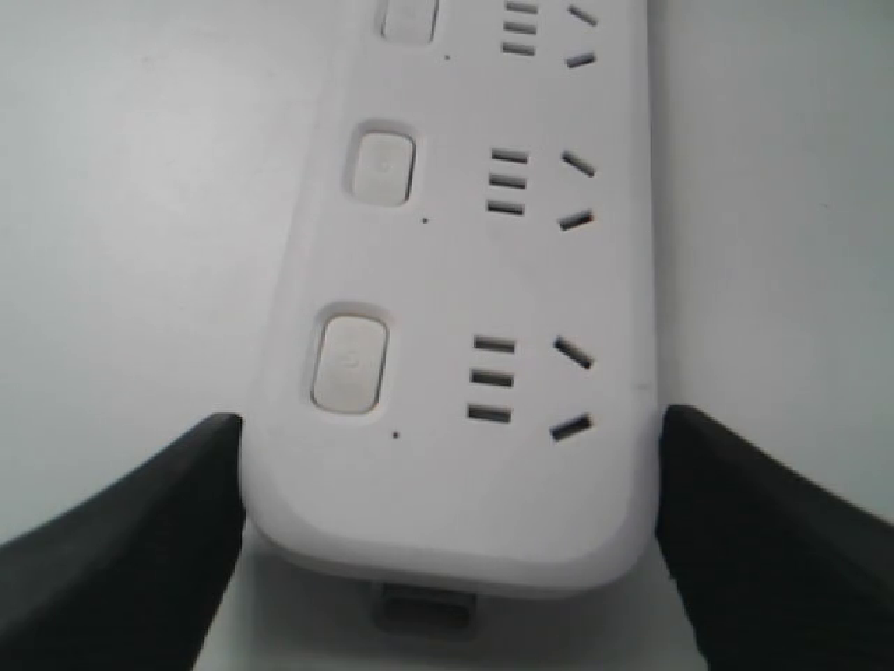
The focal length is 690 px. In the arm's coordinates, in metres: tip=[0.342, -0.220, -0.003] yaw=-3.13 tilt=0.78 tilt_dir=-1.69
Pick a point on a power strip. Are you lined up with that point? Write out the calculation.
Power strip: pixel (451, 425)
Spot straight below the gripper: (454, 487)
Gap right in the image ≈ -0.002 m
Gap up in the image ≈ 0.008 m
Image right, in the arm's axes = (cos(yaw), sin(yaw)) = (cos(-3.13), sin(-3.13)) = (-1.000, -0.012)
Image up, in the arm's axes = (-sin(yaw), cos(yaw)) = (0.012, -1.000)
Move = gap right × image right + gap up × image up = -0.002 × (-1.000, -0.012) + 0.008 × (0.012, -1.000) = (0.002, -0.008) m
Goal = tip + move = (0.342, -0.220) + (0.002, -0.008) = (0.344, -0.228) m
Distance to move = √(0.002² + (-0.008)²) = 0.008 m
Lined up (within 0.02 m)? 0.008 < 0.02, so yes
